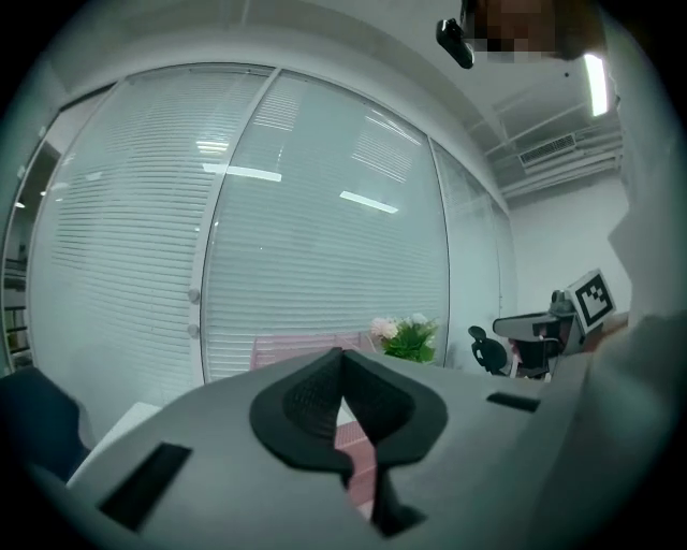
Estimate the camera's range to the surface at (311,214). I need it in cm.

51.4

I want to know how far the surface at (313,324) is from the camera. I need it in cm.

48.3

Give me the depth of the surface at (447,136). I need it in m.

1.175

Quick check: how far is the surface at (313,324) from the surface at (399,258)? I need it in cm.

43.4

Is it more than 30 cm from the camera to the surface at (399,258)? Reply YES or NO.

YES.

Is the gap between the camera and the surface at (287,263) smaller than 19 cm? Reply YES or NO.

NO.

